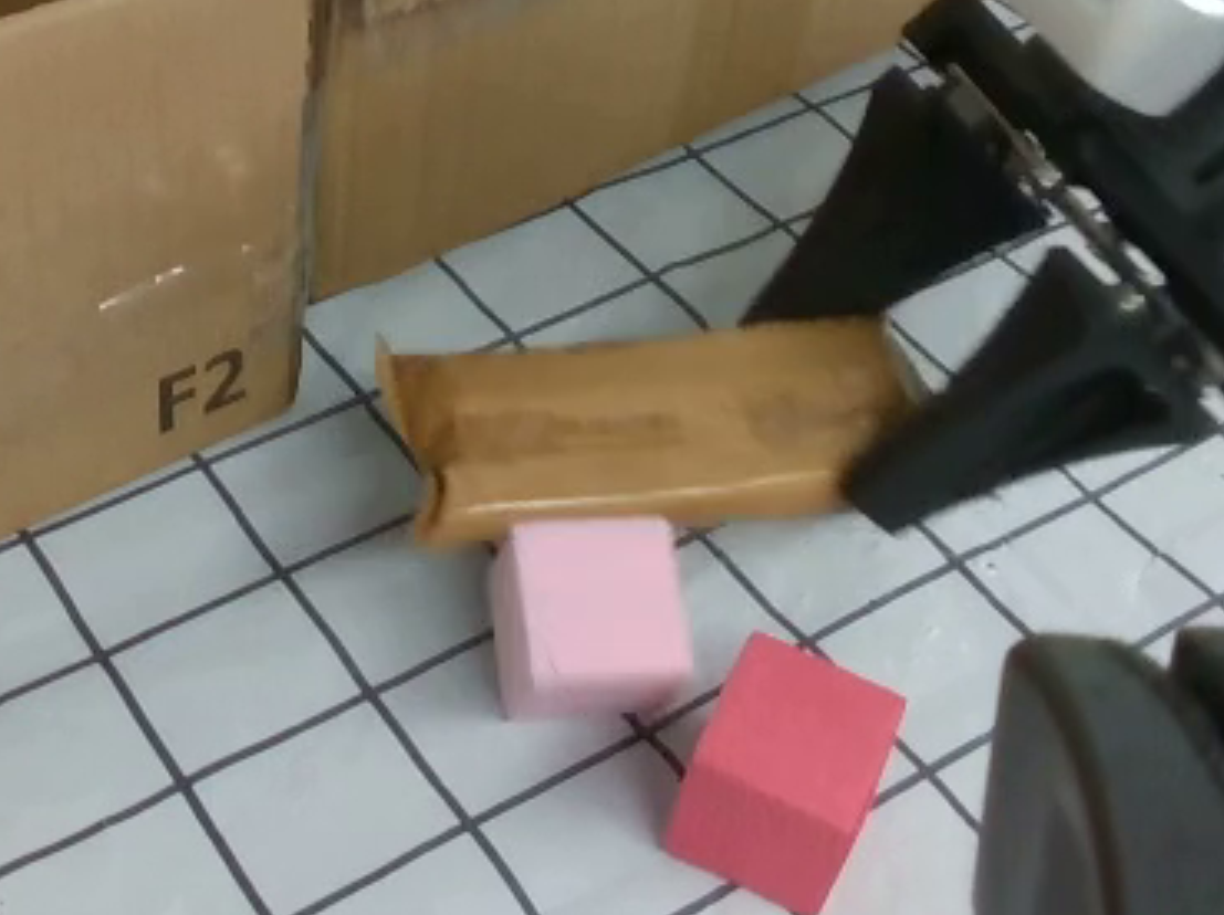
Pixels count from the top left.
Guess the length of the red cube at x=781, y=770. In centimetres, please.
4.9 centimetres
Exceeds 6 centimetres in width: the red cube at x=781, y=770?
No
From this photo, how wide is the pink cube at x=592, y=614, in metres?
0.043 metres
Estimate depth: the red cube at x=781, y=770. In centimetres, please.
40.2 centimetres
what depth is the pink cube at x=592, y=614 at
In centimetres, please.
43.4 centimetres
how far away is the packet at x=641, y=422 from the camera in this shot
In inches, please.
18.1 inches
